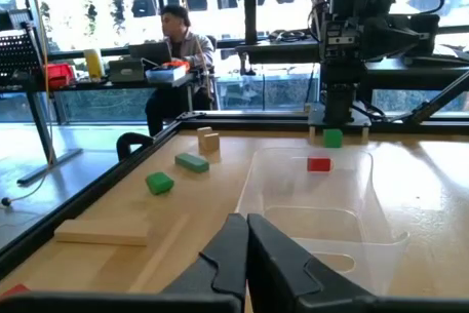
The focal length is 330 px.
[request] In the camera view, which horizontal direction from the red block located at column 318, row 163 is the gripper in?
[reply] left
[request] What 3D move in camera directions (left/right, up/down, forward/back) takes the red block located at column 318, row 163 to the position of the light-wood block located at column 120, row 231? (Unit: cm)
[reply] 24.7 to the left, 8.3 down and 1.7 back
